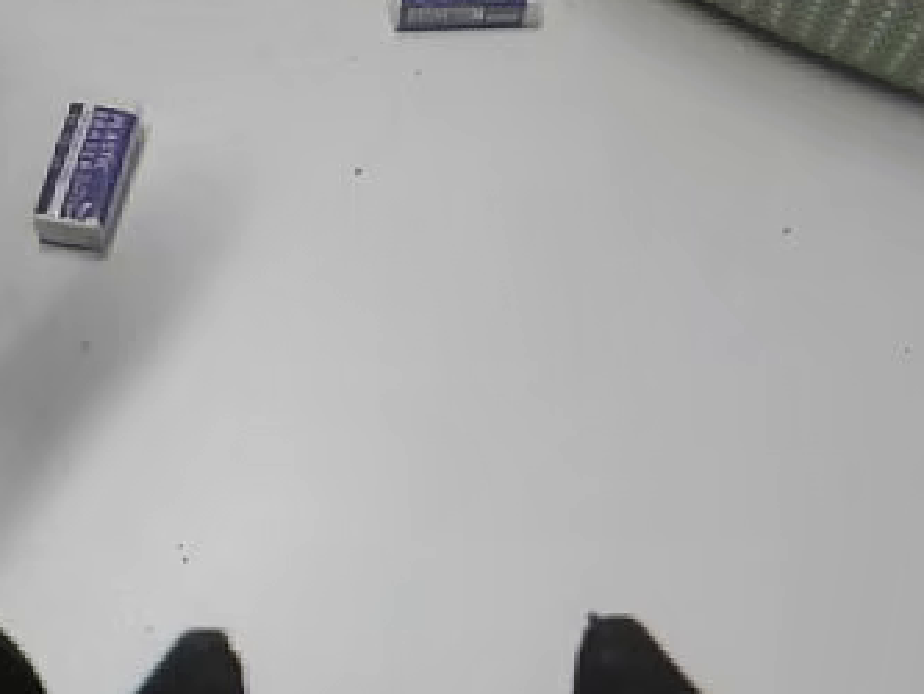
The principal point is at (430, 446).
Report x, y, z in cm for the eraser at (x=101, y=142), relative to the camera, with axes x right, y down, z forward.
[-9.4, -8.7, 38.9]

